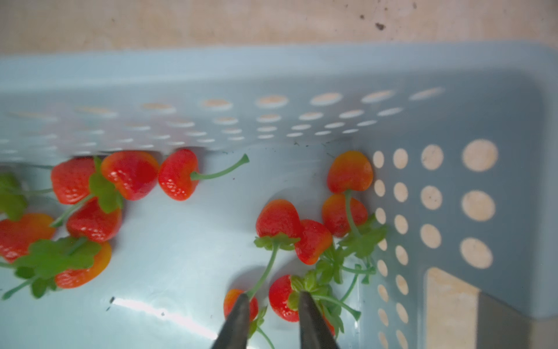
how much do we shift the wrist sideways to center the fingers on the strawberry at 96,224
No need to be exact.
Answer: 9 cm left.
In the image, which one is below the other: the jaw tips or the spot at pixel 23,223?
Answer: In the image, the jaw tips are below the spot at pixel 23,223.
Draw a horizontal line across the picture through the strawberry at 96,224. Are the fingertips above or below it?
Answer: In the picture, the fingertips are below the strawberry at 96,224.
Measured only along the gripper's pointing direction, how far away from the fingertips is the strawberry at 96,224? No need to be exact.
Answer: Estimated 2 cm.
